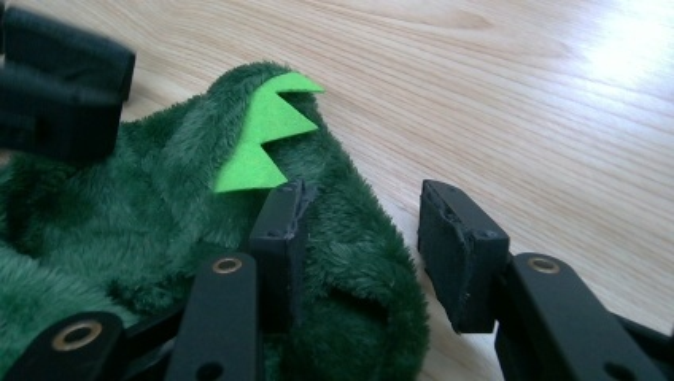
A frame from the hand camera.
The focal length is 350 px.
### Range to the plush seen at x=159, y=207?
The camera is 97 millimetres from the plush seen at x=159, y=207.

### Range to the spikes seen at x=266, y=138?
The camera is 92 millimetres from the spikes seen at x=266, y=138.

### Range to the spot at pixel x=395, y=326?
The camera is 78 millimetres from the spot at pixel x=395, y=326.

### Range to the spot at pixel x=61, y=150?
The camera is 88 millimetres from the spot at pixel x=61, y=150.

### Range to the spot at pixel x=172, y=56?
The camera is 160 millimetres from the spot at pixel x=172, y=56.

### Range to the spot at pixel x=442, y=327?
The camera is 100 millimetres from the spot at pixel x=442, y=327.

